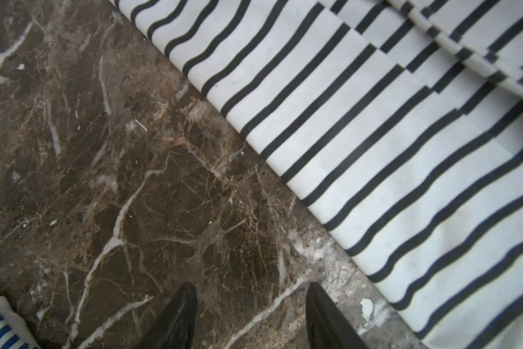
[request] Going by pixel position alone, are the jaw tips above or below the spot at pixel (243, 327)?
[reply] above
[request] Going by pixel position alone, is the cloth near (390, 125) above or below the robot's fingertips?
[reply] above
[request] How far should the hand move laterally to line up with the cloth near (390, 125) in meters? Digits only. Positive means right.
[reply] 0.083
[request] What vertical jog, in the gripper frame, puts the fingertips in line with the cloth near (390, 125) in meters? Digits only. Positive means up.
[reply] 0.059
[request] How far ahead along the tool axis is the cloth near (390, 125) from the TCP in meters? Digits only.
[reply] 0.059
